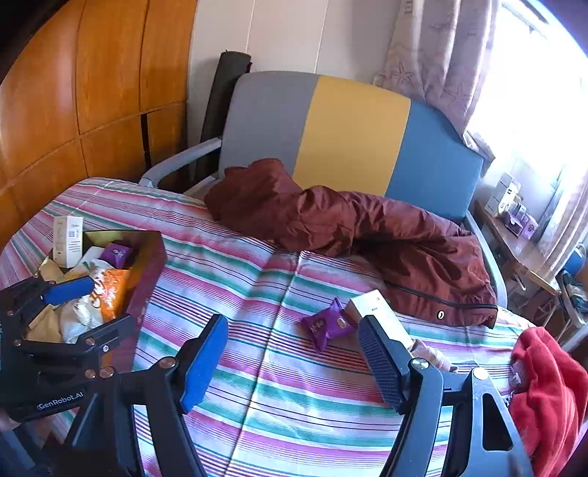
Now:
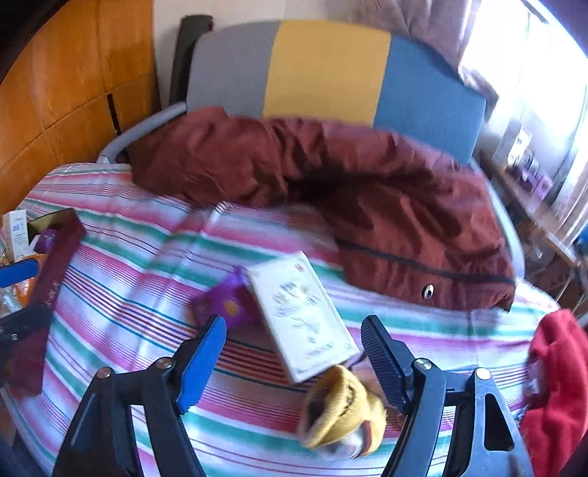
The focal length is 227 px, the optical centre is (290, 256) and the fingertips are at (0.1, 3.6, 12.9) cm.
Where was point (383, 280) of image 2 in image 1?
[414, 308]
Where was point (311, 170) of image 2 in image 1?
[370, 235]
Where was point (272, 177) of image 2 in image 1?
[346, 237]
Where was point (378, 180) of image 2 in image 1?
[412, 244]
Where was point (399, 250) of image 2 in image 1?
[424, 289]
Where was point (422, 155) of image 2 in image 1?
[439, 226]
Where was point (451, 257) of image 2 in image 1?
[454, 293]
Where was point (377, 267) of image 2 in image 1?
[411, 300]
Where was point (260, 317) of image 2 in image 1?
[354, 330]
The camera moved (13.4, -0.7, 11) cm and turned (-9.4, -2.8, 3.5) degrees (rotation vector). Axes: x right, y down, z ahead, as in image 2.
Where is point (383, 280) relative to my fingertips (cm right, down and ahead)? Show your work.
In image 1: (414, 308)
Lens distortion: too large to triangulate
Depth ≈ 23.2 cm
Right of the camera ≈ 10.2 cm
Down from the camera ≈ 2.7 cm
Offset = (right, down, depth) - fingertips = (10.2, 2.7, 23.2) - (0.1, 3.6, 12.9) = (10.1, -0.9, 10.3) cm
Between the fingers? no
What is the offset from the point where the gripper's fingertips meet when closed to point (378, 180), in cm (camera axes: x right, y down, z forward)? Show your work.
In image 1: (412, 244)
Lens distortion: too large to triangulate
Depth ≈ 24.1 cm
Right of the camera ≈ 10.3 cm
Down from the camera ≈ -8.9 cm
Offset = (right, down, depth) - fingertips = (10.3, -8.9, 24.1) - (0.1, 3.6, 12.9) = (10.2, -12.5, 11.2) cm
Between the fingers? no
